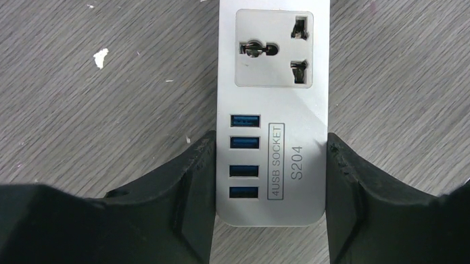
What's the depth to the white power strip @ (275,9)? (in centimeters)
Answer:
12.5 centimeters
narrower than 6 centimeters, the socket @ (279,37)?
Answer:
yes
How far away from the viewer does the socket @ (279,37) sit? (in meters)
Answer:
0.126 meters
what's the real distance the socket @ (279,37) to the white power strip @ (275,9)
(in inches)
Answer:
0.5 inches
